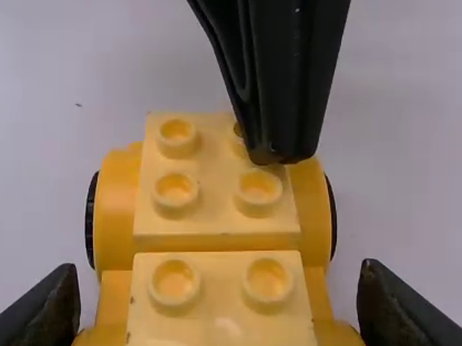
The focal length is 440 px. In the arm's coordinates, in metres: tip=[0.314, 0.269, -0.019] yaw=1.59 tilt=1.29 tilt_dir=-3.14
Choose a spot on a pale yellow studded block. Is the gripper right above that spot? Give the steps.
Pale yellow studded block: pixel (221, 319)
Going straight down, the gripper lands at: (221, 287)
Error right in the image ≈ 0.000 m
Error up in the image ≈ -0.015 m
Image right, in the arm's axes = (cos(yaw), sin(yaw)) = (cos(1.59), sin(1.59)) = (-0.019, 1.000)
Image up, in the arm's axes = (-sin(yaw), cos(yaw)) = (-1.000, -0.019)
Move = error right * image right + error up * image up = 0.000 * (-0.019, 1.000) + (-0.015) * (-1.000, -0.019) = (0.015, 0.000) m
Target = tip + move = (0.314, 0.269) + (0.015, 0.000) = (0.329, 0.269) m
Length of the move = sqrt(0.015^2 + 0.000^2) = 0.015 m
Lined up (within 0.02 m)? 0.015 < 0.02, so yes
